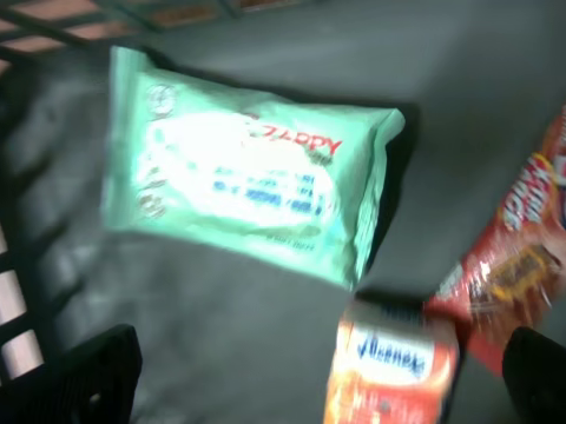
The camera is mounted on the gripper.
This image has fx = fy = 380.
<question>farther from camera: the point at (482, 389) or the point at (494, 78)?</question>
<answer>the point at (482, 389)</answer>
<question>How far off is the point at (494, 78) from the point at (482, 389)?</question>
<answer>15.4 cm</answer>
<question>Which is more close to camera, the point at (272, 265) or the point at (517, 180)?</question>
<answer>the point at (517, 180)</answer>
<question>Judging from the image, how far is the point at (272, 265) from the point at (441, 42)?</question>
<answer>13.2 cm</answer>
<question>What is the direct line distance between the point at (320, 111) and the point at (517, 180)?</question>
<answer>9.5 cm</answer>
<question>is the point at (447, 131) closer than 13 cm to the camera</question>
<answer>no</answer>
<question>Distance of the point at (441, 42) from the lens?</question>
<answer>16.0 cm</answer>
